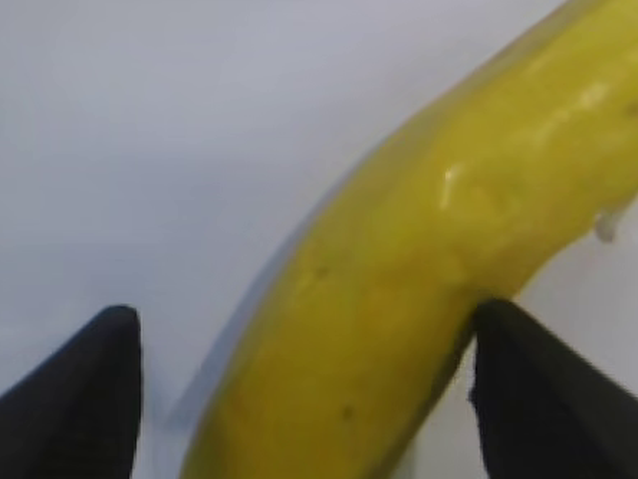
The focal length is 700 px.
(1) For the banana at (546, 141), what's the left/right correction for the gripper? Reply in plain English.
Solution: The left/right displacement of the banana at (546, 141) relative to the tool tip is 4 centimeters to the right.
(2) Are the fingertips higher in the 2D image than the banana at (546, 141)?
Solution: No.
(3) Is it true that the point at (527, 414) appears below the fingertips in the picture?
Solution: Yes.
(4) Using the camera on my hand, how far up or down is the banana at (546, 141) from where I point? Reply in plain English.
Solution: Viewed through the wrist-mounted camera, the banana at (546, 141) is displaced vertically from the gripper's boresight by 4 centimeters up.
